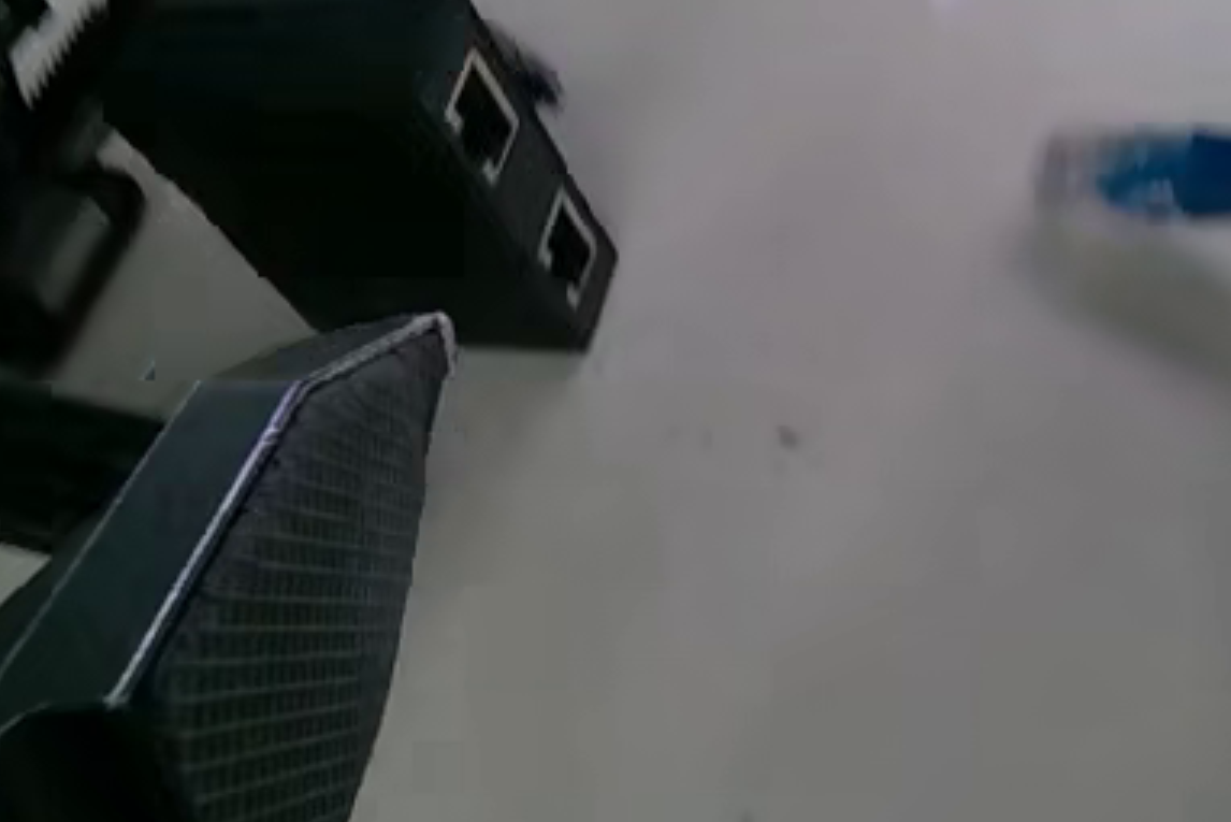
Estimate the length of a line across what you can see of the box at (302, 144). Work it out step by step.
Real span ≈ 5.7 cm
Opposite edges: (108, 122), (572, 176)
Span in pixels = √((572 − 108)² + (176 − 122)²) = 467 px
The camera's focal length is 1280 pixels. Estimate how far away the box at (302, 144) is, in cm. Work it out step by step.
Distance from the camera = focal length × real span / span in pixels = 1280 × 5.7 / 467 = 15.6 cm
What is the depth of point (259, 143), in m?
0.148
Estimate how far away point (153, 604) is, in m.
0.062
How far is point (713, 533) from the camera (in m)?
0.163
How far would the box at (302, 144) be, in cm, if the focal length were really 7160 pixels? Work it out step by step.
Distance from the camera = focal length × real span / span in pixels = 7160 × 5.7 / 467 = 87.4 cm
